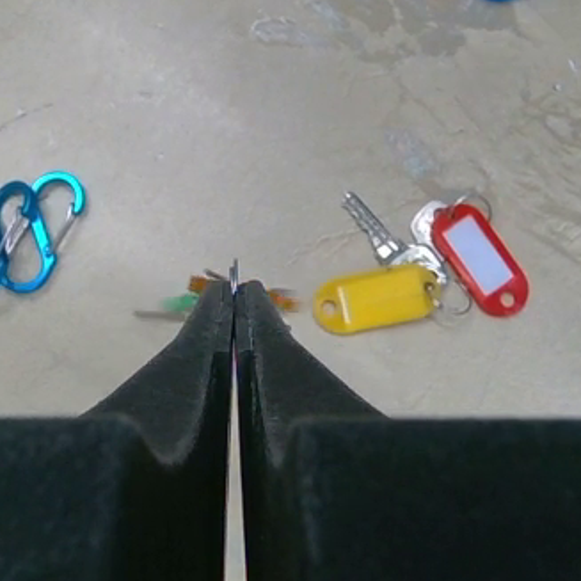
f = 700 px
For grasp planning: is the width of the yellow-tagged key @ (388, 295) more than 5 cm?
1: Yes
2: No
2
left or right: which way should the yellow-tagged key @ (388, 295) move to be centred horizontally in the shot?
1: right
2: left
2
